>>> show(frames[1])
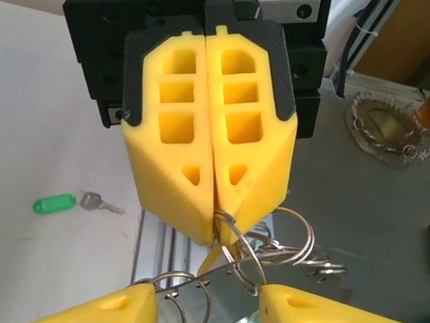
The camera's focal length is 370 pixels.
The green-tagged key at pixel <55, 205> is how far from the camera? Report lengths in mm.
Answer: Approximately 426 mm.
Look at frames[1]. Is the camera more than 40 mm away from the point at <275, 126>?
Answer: Yes.
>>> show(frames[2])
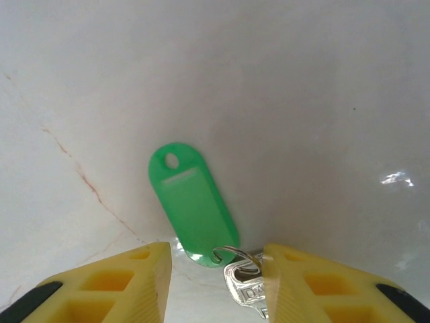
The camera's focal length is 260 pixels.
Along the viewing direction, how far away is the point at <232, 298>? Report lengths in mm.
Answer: Looks like 101 mm.
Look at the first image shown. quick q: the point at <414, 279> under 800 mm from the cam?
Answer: Yes.
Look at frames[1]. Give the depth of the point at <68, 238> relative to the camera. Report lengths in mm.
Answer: Maybe 411 mm.
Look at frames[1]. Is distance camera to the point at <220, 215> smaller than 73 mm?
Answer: No.
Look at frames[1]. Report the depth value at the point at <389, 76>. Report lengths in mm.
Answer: About 1043 mm from the camera.
